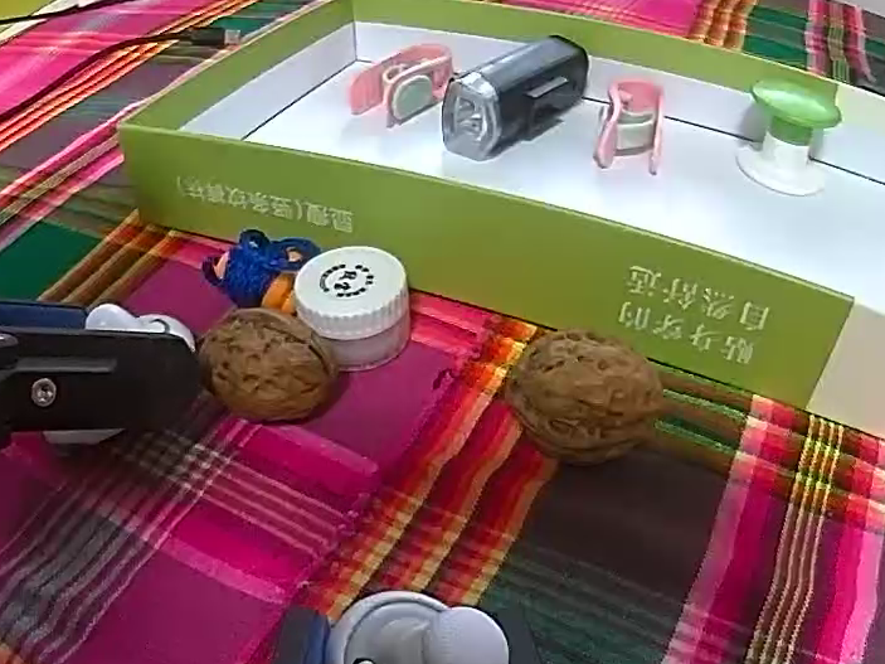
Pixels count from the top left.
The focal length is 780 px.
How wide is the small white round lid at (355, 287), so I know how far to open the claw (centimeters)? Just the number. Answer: 2.6
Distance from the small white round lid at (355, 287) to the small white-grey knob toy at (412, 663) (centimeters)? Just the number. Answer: 10.1
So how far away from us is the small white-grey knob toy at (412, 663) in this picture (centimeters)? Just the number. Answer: 9.9
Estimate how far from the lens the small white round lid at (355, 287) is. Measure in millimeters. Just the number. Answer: 177
